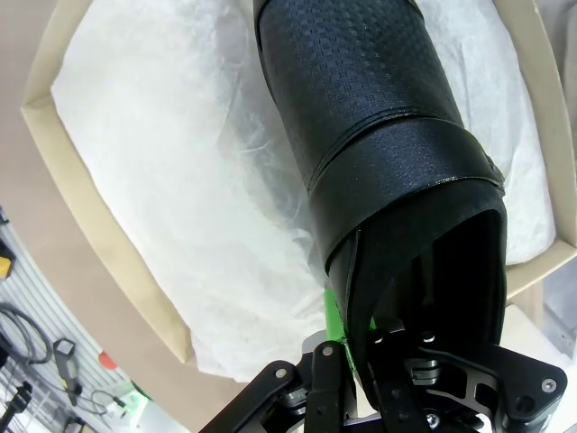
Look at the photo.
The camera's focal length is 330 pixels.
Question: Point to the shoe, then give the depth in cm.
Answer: column 361, row 118, 10 cm

